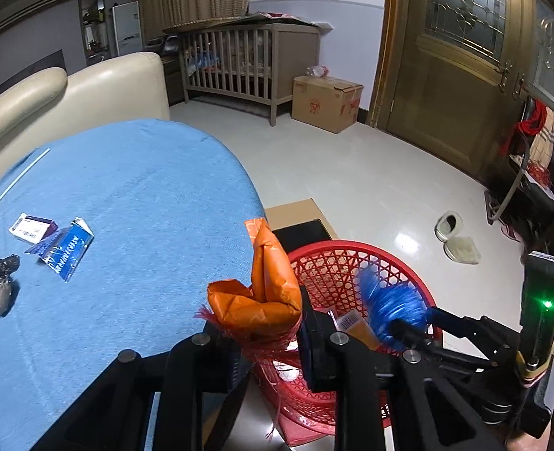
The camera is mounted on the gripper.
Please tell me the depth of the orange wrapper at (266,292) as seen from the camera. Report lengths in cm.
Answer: approx. 9 centimetres
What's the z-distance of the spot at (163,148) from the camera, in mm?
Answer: approx. 387 millimetres
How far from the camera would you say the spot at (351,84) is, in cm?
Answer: approx. 169 centimetres
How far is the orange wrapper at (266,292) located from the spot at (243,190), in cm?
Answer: approx. 24 centimetres
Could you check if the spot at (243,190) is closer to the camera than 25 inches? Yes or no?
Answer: yes
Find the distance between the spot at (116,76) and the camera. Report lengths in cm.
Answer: approx. 54 centimetres
